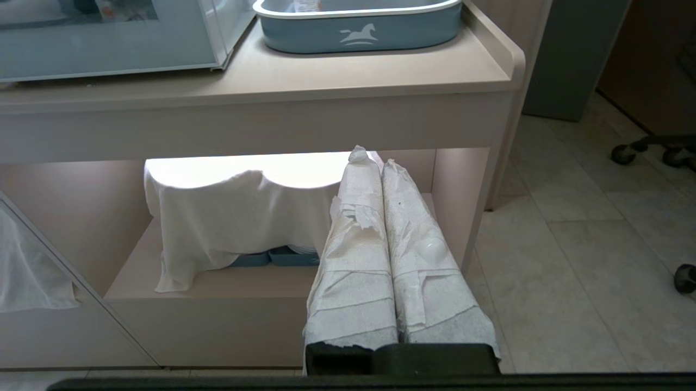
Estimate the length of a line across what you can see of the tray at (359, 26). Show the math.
True size ≈ 31.4 cm
Opposite edges: (262, 26), (460, 26)
Size in the image = 460 − 262 = 198 px
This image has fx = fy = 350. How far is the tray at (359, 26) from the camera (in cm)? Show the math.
Depth = focal length × true size ÷ size in the image = 350 × 31.4 ÷ 198 = 55.5 cm
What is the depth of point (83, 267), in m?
0.78
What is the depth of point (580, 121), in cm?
192.5
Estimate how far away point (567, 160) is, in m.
1.71
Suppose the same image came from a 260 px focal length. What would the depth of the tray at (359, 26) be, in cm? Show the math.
Depth = focal length × true size ÷ size in the image = 260 × 31.4 ÷ 198 = 41.2 cm
